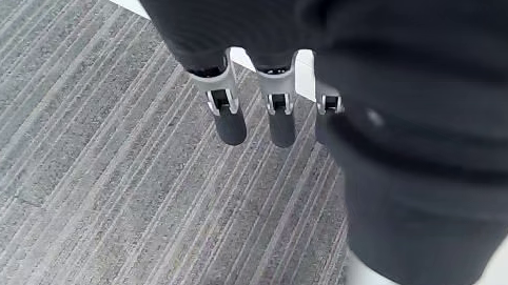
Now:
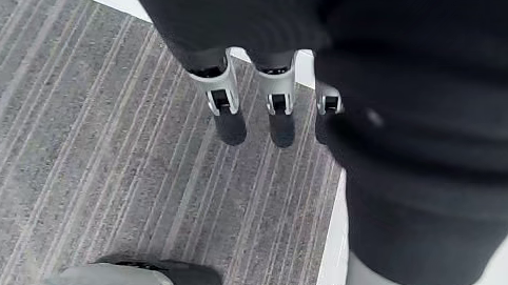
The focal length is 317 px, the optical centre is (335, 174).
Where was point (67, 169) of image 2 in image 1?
[175, 204]
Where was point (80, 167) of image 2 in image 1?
[186, 203]
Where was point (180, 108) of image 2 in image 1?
[278, 157]
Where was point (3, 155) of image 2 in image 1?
[125, 185]
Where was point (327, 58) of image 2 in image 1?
on the gripper
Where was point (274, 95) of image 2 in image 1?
on the gripper
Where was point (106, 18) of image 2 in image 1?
hidden
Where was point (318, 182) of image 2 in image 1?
hidden
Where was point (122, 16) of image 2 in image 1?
[239, 68]
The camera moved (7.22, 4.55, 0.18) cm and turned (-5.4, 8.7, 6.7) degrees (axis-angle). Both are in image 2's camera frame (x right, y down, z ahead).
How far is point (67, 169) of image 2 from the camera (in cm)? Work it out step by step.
Same point in image 1: (175, 204)
Lens distortion: small
Without the rotation = (175, 204) rotated by (5.4, -8.7, -6.7) degrees = (114, 198)
Disparity in x = 114 - 67 = 47 px
Pixels from centre = 114 - 335 = -221 px
Depth = (focal length * move right - pixels from centre * move ahead) / disparity = (317 * 7.22 - (-221) * 0.18) / 47 = (2288.74 - (-39.78)) / 47 = 2328.52 / 47 = 49.5 cm
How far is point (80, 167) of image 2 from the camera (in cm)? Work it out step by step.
Same point in image 1: (186, 203)
Lens distortion: small
Without the rotation = (186, 203) rotated by (5.4, -8.7, -6.7) degrees = (127, 196)
Disparity in x = 127 - 80 = 47 px
Pixels from centre = 127 - 335 = -208 px
Depth = (focal length * move right - pixels from centre * move ahead) / disparity = (317 * 7.22 - (-208) * 0.18) / 47 = (2288.74 - (-37.44)) / 47 = 2326.18 / 47 = 49.5 cm
